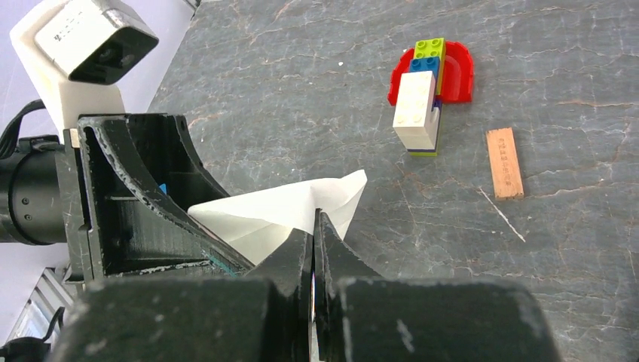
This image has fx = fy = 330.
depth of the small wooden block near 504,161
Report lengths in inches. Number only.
13.0
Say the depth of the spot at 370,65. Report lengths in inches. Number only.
18.5
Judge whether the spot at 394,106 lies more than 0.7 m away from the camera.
no
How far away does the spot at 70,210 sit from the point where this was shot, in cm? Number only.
16.3
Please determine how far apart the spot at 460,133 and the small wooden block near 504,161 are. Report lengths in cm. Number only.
6.4
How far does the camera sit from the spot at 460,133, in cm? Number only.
37.5
